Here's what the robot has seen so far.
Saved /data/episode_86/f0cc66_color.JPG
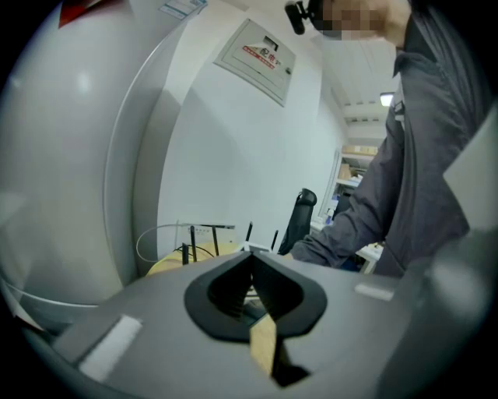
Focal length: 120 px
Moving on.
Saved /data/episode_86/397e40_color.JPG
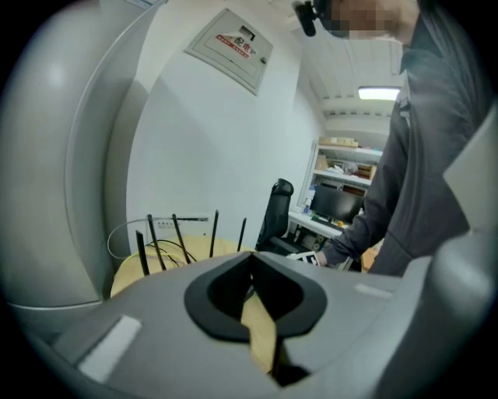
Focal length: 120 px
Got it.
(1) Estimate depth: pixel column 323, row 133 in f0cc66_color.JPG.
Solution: 47.4 in.
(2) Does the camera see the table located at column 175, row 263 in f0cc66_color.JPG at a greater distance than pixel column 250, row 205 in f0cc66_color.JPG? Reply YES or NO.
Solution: NO.
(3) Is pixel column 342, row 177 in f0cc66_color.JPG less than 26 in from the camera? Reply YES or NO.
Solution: NO.
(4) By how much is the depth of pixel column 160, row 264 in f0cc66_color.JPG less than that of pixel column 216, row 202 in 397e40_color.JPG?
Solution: 12.1 in.
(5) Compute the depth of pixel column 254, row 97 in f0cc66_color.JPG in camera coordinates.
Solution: 19.7 in.
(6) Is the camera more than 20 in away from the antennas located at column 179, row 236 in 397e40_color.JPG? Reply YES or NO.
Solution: NO.
